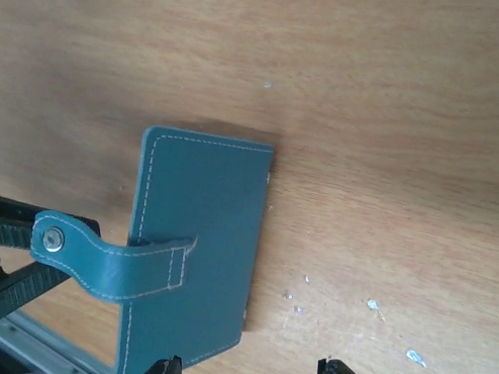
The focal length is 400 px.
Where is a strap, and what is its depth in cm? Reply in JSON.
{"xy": [115, 273], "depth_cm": 12.9}
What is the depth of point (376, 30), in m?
0.169
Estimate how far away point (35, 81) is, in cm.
27.6
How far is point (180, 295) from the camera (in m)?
0.160
